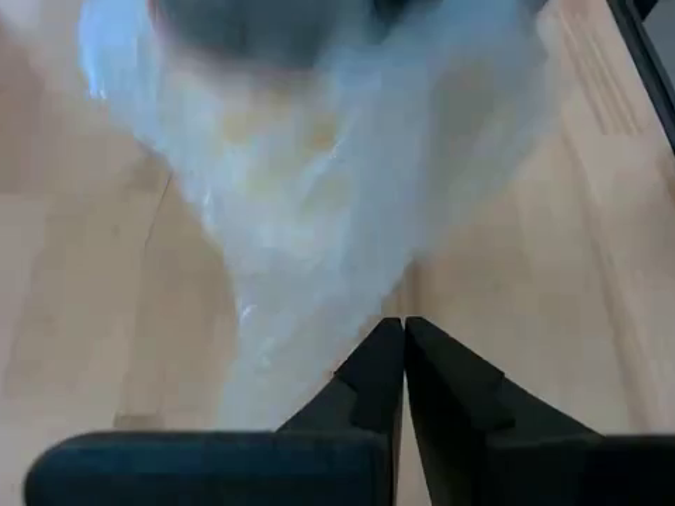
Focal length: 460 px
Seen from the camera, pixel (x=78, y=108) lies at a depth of 9.9 inches.
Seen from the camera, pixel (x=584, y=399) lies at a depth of 7.6 inches.
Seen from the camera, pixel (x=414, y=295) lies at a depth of 8.4 inches.
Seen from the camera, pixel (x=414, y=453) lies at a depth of 7.1 inches.
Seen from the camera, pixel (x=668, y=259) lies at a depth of 8.9 inches.
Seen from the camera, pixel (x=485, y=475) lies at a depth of 2.2 inches.
